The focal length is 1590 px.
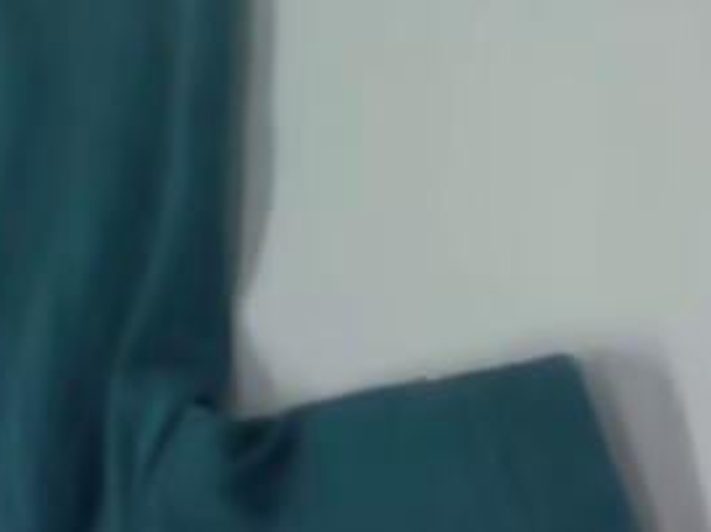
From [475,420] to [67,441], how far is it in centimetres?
8.3

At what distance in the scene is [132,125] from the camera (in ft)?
1.08

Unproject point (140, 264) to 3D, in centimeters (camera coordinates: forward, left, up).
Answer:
(31.5, 4.3, 0.0)

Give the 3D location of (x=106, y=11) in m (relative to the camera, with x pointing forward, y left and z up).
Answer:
(0.348, 0.055, 0.056)

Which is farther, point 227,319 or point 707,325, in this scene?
point 227,319

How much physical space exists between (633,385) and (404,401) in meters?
0.04

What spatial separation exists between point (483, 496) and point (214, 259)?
74 millimetres

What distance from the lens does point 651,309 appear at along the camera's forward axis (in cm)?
27.2

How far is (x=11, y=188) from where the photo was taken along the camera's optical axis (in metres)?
0.34

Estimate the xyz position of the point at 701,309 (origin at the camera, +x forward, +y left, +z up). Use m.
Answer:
(0.269, -0.057, -0.007)

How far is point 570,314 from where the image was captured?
0.28m

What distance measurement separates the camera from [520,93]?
0.30 m

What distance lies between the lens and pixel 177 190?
1.036 feet

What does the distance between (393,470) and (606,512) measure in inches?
1.50

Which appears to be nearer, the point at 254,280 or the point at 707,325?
the point at 707,325

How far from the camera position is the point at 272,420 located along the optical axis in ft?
0.96

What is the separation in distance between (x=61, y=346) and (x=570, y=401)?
105 mm

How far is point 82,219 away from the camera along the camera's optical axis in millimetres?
328

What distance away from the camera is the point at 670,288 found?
0.27 m

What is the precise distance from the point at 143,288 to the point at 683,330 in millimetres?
105
